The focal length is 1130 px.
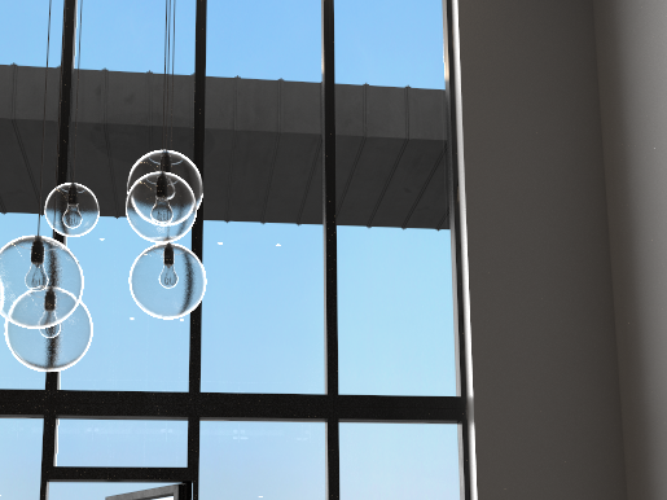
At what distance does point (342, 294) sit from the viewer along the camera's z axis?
7.36 meters

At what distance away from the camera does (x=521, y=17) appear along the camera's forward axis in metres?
7.89

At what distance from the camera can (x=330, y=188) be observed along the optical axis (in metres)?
7.48

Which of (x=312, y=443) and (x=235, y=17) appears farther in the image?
(x=235, y=17)

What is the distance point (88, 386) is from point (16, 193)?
1.34 metres

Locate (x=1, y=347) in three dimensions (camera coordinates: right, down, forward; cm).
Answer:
(-203, 60, 696)

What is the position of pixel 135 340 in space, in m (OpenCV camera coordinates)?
(-1.24, 0.57, 7.09)

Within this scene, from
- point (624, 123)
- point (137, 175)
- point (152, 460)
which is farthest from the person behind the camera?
point (624, 123)

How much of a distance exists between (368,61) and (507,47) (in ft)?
3.09

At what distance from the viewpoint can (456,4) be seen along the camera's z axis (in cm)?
790

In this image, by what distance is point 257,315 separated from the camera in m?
7.24

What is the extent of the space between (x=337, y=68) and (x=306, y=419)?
2462 mm

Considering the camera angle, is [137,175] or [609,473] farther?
[609,473]

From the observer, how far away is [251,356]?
7.14 m

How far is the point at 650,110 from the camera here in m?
6.89

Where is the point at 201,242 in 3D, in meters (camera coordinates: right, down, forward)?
(-0.84, -0.04, 7.24)

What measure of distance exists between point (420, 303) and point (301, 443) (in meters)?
1.22

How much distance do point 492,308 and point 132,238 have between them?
233 cm

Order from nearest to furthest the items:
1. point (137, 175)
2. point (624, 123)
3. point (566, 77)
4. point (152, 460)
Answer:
point (137, 175) → point (152, 460) → point (624, 123) → point (566, 77)

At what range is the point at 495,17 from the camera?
25.8 feet

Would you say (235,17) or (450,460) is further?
(235,17)

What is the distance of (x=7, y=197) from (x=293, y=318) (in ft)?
6.43

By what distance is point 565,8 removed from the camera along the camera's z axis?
7968 mm
